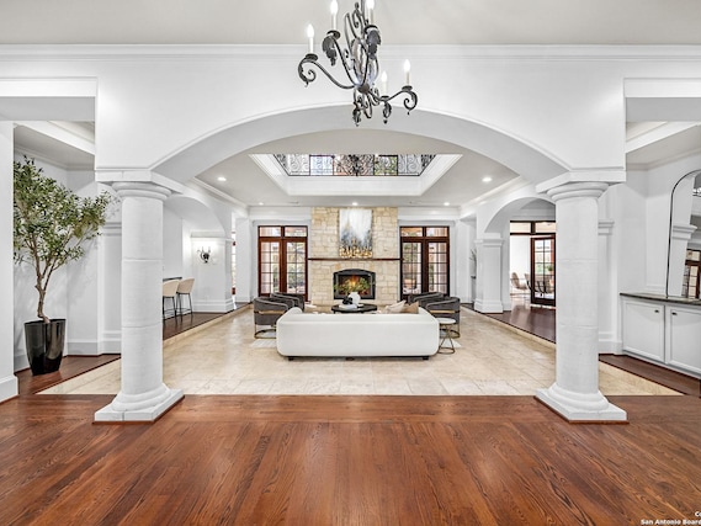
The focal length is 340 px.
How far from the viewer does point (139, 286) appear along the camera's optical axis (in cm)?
284

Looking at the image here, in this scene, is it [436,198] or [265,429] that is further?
[436,198]

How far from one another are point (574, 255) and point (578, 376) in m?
1.02

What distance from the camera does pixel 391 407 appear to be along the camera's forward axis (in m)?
3.12

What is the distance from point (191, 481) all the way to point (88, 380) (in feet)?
8.91

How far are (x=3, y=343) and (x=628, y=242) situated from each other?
25.1 feet

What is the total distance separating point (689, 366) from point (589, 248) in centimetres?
261

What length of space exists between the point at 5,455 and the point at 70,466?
1.79 feet

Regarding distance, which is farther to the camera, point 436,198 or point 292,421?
point 436,198

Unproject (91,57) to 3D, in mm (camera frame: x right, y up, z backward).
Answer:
(-2125, 1692, -2838)

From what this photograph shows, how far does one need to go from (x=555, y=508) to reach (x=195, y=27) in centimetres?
392

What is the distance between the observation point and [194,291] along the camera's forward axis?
8813 mm

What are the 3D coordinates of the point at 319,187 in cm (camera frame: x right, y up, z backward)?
(-79, 193, -885)

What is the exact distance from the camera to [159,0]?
2.35 m

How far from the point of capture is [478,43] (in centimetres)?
278

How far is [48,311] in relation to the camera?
479 centimetres

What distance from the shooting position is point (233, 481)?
2.09 m

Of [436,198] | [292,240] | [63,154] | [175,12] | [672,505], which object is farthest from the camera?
[292,240]

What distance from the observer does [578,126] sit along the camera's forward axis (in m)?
2.83

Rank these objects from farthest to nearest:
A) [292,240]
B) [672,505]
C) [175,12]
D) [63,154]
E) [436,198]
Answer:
[292,240] > [436,198] > [63,154] > [175,12] > [672,505]

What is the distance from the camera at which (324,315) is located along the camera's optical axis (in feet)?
16.2

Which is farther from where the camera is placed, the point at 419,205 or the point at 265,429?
the point at 419,205

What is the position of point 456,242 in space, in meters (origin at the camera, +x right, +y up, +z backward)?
(3.22, 0.64, -10.40)
